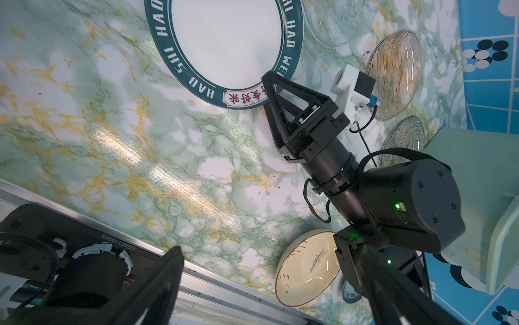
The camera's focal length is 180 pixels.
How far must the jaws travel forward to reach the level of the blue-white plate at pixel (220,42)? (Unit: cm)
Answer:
19.7
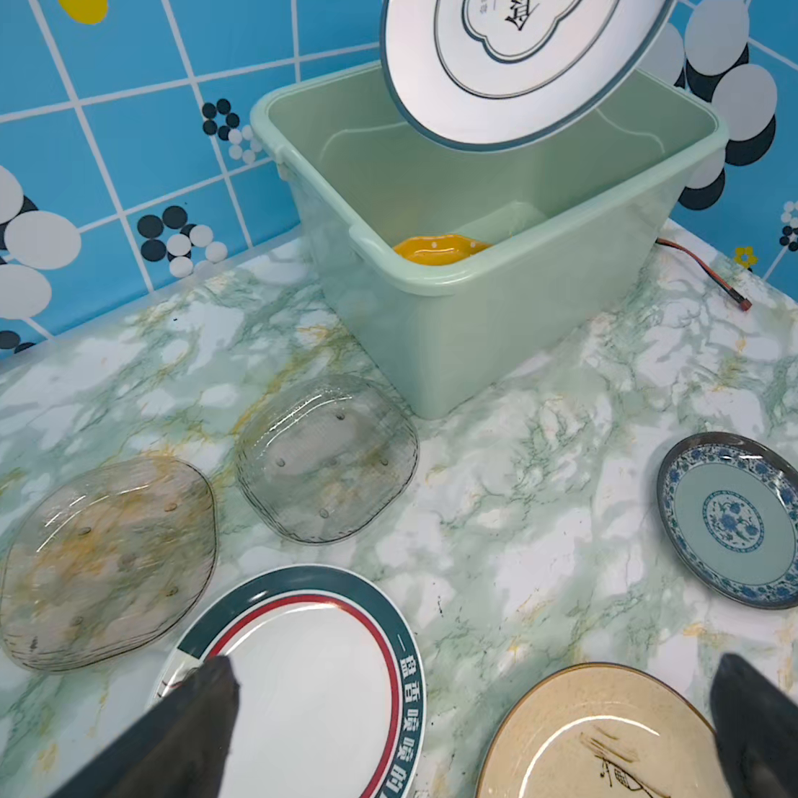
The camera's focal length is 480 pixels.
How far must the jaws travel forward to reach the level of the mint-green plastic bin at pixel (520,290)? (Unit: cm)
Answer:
32.3
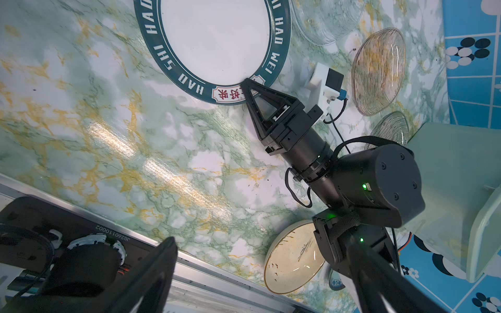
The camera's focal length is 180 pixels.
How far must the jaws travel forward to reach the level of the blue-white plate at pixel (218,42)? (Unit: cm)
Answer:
19.9
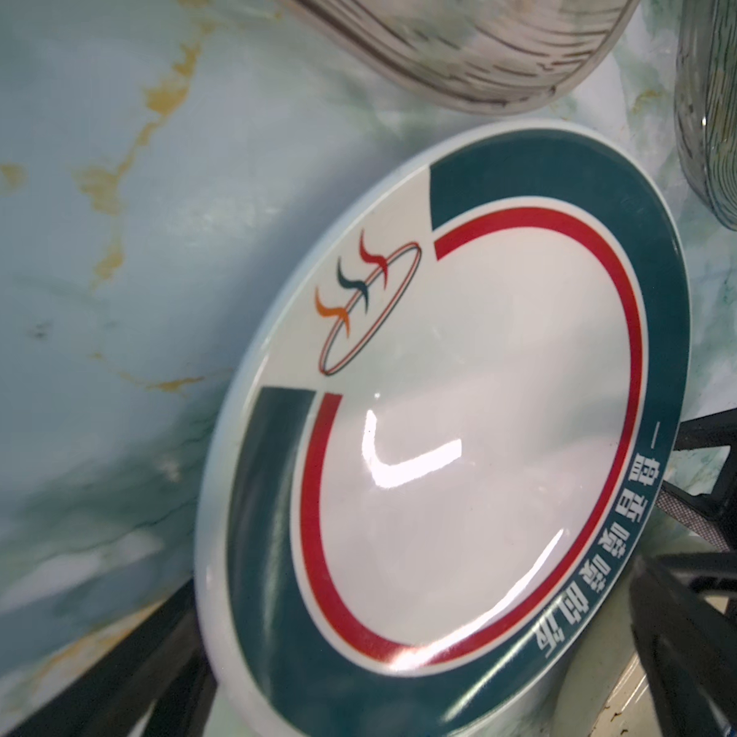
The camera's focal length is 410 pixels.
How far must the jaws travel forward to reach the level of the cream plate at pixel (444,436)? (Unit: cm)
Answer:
3.5
